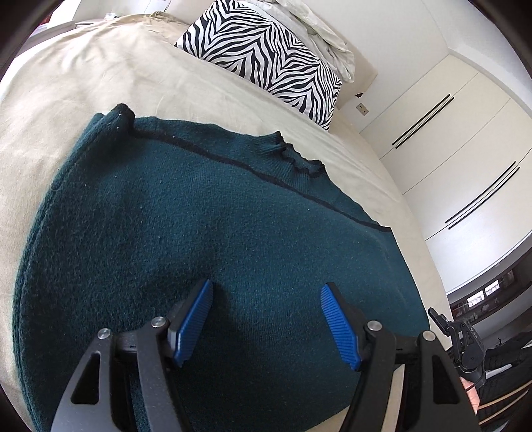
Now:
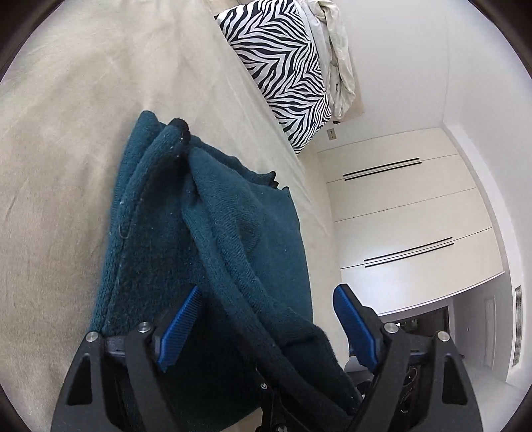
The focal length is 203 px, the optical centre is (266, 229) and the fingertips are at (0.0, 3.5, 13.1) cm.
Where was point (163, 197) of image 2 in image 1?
[113, 167]
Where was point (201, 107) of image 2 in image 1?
[165, 100]
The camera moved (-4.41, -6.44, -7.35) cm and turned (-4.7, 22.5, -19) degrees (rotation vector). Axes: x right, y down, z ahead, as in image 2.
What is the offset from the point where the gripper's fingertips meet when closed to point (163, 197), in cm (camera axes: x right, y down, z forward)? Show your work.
Match in image 1: (113, 167)
Lens distortion: too large to triangulate
Depth by eye ≈ 12.1 cm
Right of the camera ≈ -6.8 cm
Down from the camera ≈ -2.1 cm
From the fingertips = (right, down, depth) - fingertips = (-6.8, -2.1, 12.1) - (0.0, 3.5, 13.1) = (-6.8, -5.6, -1.0) cm
Between the fingers? no
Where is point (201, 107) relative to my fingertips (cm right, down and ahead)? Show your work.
Match in image 1: (165, 100)
Lens distortion: too large to triangulate
Depth by eye ≈ 19.3 cm
Right of the camera ≈ -7.4 cm
Down from the camera ≈ -14.0 cm
From the fingertips = (right, down, depth) - fingertips = (-7.4, -14.0, 19.3) - (0.0, 3.5, 13.1) = (-7.4, -17.5, 6.2) cm
Between the fingers? no
